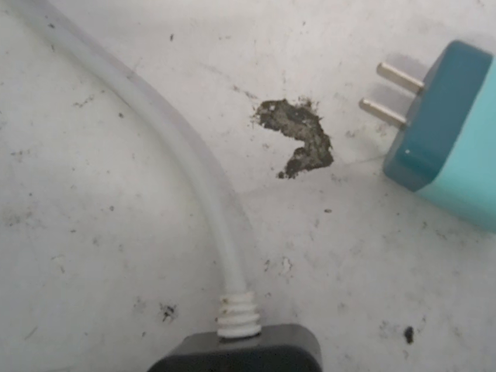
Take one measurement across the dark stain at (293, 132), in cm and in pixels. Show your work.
Actual size ≈ 2.7 cm
Edge pixels: (280, 99), (308, 170)
Size in the image = sqrt((308 - 280)^2 + (170 - 99)^2) = 76 px
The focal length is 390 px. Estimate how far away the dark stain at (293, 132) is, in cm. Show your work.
Depth = focal length * actual size / size in the image = 390 * 2.7 / 76 = 13.9 cm
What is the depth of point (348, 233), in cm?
13.6
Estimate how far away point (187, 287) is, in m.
0.136
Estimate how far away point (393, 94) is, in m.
0.143
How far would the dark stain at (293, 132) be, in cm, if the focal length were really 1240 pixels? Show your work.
Depth = focal length * actual size / size in the image = 1240 * 2.7 / 76 = 44.1 cm
